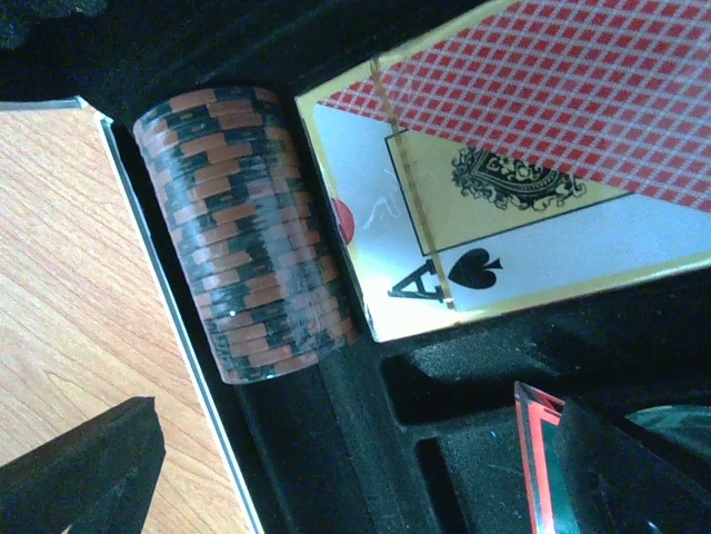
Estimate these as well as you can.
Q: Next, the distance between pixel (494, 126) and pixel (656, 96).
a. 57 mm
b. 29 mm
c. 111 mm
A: b
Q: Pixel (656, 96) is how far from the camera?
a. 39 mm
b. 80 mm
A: b
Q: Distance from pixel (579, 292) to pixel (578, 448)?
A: 31 mm
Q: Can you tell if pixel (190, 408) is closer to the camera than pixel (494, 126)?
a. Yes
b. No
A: b
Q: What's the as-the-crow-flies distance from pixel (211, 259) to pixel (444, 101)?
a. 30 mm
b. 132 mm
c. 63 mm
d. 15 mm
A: c
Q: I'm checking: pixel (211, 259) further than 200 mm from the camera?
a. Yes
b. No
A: b
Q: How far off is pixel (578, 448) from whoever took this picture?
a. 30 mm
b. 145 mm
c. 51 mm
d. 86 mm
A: d
